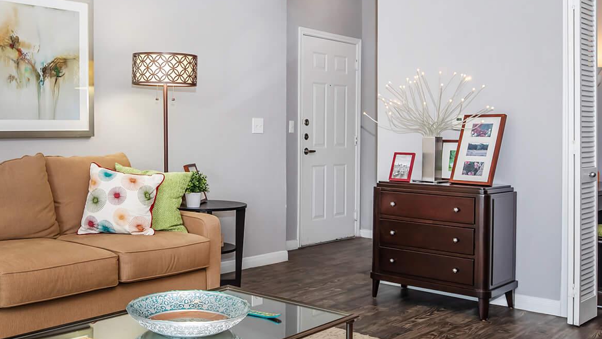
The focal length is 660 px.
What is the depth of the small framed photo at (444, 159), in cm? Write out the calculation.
Edges: (447, 139), (442, 180)
Physical size: about 27.2 cm
Size in pixels = sqrt((447 - 442)^2 + (180 - 139)^2) = 41 px
Distance = focal length * physical size / size in pixels = 660 * 27.2 / 41 = 437.9 cm
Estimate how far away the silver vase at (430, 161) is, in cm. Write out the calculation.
Edges: (432, 136), (430, 181)
Physical size: about 29.8 cm
Size in pixels = sqrt((432 - 430)^2 + (181 - 136)^2) = 45 px
Distance = focal length * physical size / size in pixels = 660 * 29.8 / 45 = 437.1 cm
